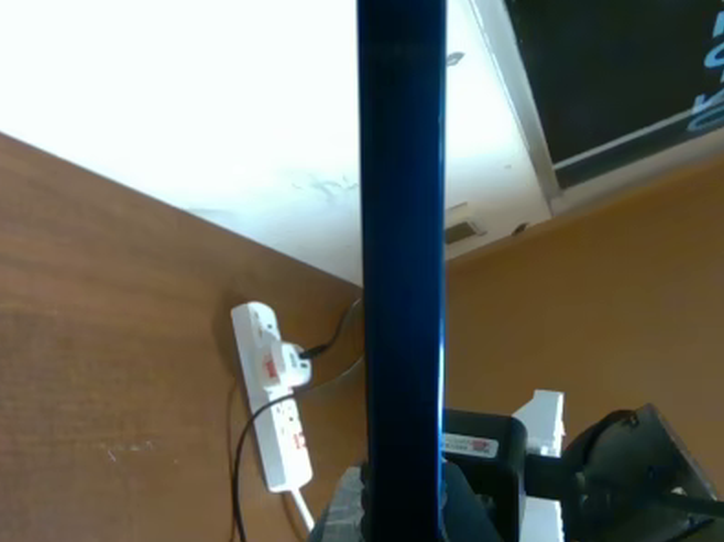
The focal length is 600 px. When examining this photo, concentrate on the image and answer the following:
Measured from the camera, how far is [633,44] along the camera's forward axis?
641 millimetres

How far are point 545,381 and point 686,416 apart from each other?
214 mm

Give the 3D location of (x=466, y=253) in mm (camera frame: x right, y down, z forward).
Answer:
(184, -30, 1031)

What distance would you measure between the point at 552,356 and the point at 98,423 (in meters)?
0.71

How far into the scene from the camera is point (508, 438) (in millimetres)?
194

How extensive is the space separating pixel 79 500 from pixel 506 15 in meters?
0.53

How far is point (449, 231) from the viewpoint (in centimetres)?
89.7

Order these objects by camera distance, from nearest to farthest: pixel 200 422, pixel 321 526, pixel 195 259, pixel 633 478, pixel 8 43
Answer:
1. pixel 321 526
2. pixel 633 478
3. pixel 8 43
4. pixel 200 422
5. pixel 195 259

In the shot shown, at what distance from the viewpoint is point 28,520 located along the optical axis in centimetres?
38.2

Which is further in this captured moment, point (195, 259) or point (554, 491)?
point (195, 259)

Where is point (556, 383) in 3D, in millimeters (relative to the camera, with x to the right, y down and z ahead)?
(314, 182, 936)

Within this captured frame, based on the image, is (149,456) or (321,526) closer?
(321,526)

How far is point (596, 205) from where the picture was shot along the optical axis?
975 mm

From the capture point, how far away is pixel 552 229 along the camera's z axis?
99.9 cm

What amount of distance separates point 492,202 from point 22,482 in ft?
2.15

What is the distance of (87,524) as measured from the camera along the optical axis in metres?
0.42

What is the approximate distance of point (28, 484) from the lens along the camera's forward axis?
0.39 meters

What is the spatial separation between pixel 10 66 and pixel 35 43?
1.17 inches

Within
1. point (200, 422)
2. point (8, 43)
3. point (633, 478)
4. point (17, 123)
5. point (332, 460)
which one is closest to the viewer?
point (633, 478)

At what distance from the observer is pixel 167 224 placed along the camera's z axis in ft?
2.06

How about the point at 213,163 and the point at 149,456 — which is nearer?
the point at 149,456

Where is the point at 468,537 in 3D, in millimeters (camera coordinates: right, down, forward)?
(12, 30, 66)

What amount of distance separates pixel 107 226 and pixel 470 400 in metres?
0.65
